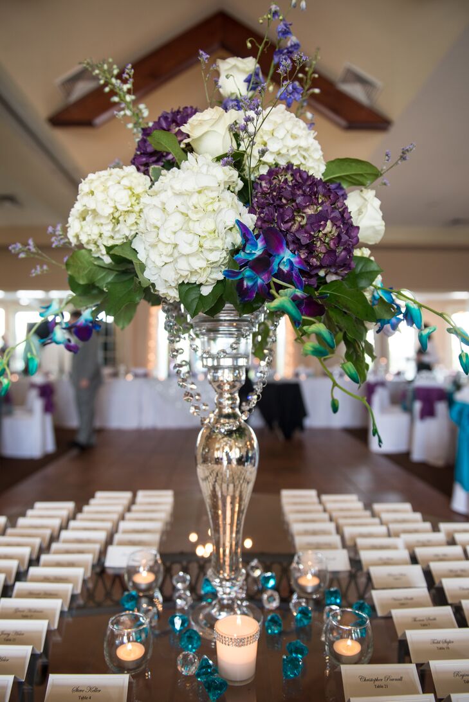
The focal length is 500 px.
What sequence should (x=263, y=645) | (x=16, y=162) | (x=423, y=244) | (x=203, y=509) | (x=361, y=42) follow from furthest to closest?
(x=423, y=244) → (x=16, y=162) → (x=361, y=42) → (x=203, y=509) → (x=263, y=645)

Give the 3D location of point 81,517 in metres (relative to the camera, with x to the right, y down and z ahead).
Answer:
(-0.39, 0.43, 1.29)

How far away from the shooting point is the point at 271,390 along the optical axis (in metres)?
6.24

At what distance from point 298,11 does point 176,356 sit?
12.0 ft

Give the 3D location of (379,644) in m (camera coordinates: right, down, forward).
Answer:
(0.24, 0.48, 0.82)

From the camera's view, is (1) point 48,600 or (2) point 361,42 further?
(2) point 361,42

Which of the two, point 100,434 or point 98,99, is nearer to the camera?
point 98,99

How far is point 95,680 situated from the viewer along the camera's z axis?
0.68 meters

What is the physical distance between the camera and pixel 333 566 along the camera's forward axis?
3.55 feet

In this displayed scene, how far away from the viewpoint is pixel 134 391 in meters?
6.99

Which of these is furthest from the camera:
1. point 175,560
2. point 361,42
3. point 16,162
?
point 16,162

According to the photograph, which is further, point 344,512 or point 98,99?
point 98,99

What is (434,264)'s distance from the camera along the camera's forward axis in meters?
9.78

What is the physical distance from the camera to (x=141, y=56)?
4.66 metres

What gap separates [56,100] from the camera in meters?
4.72

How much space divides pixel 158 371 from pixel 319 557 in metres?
10.5

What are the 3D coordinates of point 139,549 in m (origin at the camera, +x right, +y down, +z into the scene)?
(-0.21, 0.44, 1.11)

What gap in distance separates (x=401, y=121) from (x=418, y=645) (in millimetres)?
4962

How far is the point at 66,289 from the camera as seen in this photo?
9.04 metres

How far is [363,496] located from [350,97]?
3619 mm

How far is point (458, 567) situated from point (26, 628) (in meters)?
0.82

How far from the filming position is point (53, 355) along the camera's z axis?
13938 mm

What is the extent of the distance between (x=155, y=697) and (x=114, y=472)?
159 inches
